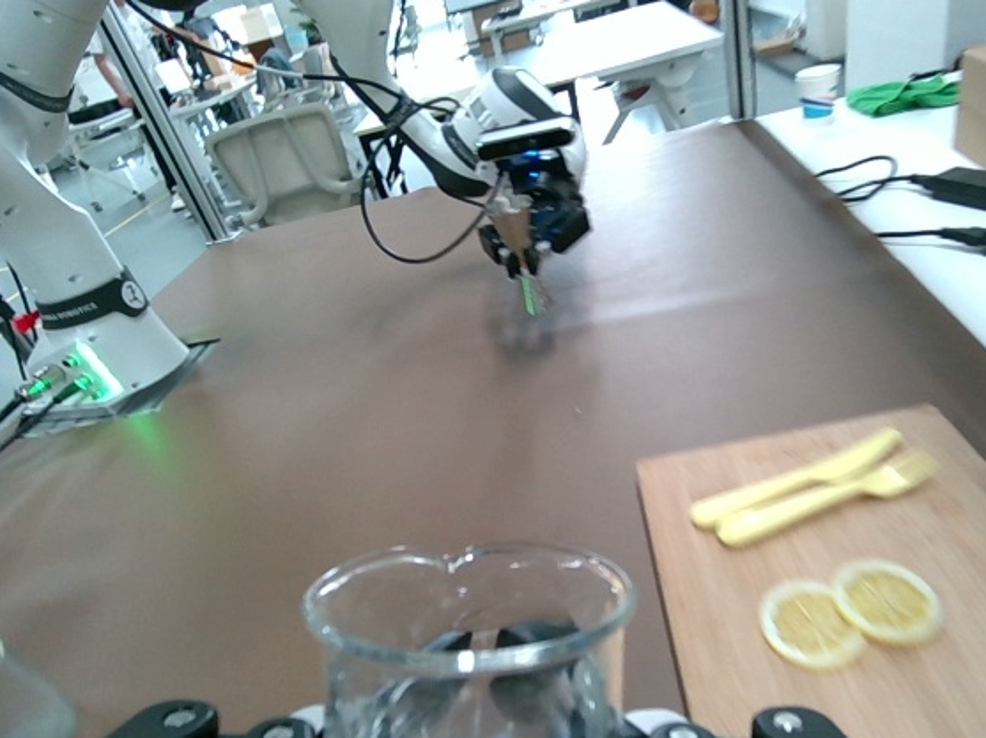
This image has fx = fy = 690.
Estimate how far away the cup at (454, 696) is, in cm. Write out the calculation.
Actual size ≈ 5.2 cm
Edge pixels: (328, 696), (622, 696)
Size in the image = 622 - 328 = 294 px
Distance from the camera = focal length × actual size / size in the image = 690 × 5.2 / 294 = 12.2 cm
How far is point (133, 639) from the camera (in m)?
0.551
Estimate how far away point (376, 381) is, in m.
0.816
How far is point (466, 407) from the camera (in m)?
0.723
